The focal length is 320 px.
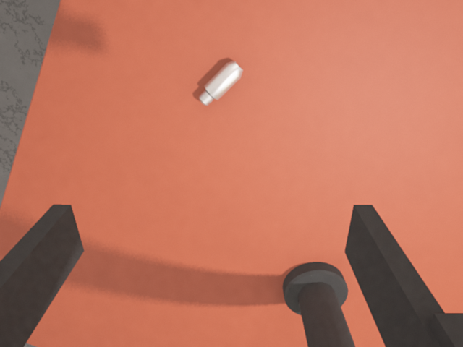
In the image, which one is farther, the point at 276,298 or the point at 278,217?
the point at 276,298

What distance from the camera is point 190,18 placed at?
0.322 metres

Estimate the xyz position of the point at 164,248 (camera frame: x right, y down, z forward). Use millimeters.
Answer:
(-92, 103, 445)

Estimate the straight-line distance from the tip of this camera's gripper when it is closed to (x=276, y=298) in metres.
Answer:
0.406

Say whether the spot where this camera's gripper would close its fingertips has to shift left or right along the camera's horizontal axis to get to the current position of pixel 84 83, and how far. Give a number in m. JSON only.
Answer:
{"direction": "left", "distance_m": 0.152}

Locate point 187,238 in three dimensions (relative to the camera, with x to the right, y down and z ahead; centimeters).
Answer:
(-5.9, 8.8, 43.7)

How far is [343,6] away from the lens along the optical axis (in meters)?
0.316

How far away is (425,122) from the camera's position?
0.365 meters

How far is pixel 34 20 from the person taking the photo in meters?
1.084

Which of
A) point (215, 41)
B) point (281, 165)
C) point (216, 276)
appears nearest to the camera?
point (215, 41)

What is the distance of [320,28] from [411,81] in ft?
0.382

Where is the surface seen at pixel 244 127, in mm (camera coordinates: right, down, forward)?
(15, -53, 370)

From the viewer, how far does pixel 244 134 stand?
37.4 cm

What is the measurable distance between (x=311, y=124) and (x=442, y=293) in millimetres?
339

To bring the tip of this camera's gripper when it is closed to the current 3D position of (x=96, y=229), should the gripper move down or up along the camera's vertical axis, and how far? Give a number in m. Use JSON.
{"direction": "down", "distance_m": 0.055}

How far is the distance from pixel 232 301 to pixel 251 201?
177mm

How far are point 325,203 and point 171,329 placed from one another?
31.7 centimetres

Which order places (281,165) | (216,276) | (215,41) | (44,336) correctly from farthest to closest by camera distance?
(44,336)
(216,276)
(281,165)
(215,41)

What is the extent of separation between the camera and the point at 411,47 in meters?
0.332

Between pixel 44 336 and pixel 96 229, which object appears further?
pixel 44 336

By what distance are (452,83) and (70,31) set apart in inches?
15.89

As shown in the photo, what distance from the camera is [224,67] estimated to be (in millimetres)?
327

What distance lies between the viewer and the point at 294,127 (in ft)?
1.212

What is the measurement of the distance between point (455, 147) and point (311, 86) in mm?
188

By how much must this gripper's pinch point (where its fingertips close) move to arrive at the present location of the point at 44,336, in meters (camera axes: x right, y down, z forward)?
(-0.295, 0.244, 0.401)

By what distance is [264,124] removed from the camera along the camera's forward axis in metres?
0.368

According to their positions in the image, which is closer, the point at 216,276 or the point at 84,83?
the point at 84,83
